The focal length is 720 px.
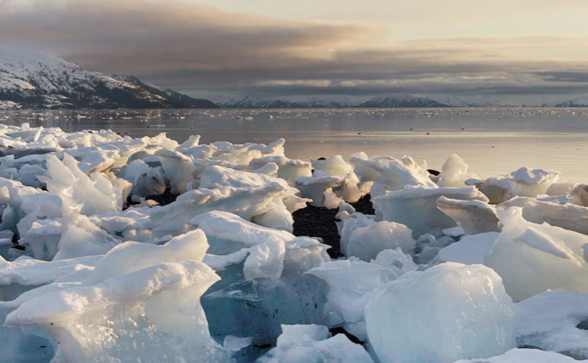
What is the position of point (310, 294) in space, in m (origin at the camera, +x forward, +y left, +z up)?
(4.75, -0.11, -0.75)

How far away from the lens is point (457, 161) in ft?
31.6

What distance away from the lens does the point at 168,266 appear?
350 cm

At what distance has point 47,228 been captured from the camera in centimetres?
627

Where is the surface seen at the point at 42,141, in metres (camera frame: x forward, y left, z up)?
(15.67, 5.46, 0.86)

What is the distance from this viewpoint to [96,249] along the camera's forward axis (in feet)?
18.9

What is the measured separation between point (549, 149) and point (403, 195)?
21746 millimetres

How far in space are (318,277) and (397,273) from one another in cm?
60

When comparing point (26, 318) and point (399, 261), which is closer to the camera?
point (26, 318)

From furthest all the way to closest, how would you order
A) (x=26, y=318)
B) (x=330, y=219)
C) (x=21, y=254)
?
1. (x=330, y=219)
2. (x=21, y=254)
3. (x=26, y=318)

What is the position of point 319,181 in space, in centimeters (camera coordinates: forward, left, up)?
(1025, -37, -1)

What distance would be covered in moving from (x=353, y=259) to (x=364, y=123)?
211ft

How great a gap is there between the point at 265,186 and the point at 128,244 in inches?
146

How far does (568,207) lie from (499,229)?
2.13ft

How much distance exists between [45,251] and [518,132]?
40289 mm

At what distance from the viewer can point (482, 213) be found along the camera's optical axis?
19.9ft

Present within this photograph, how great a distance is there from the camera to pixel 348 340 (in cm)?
367

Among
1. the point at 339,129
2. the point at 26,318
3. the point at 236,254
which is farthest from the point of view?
the point at 339,129

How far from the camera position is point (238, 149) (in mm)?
13460

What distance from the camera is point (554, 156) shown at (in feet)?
78.0

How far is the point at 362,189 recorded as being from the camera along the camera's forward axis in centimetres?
1093

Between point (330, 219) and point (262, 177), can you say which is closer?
point (262, 177)

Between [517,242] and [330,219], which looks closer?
[517,242]
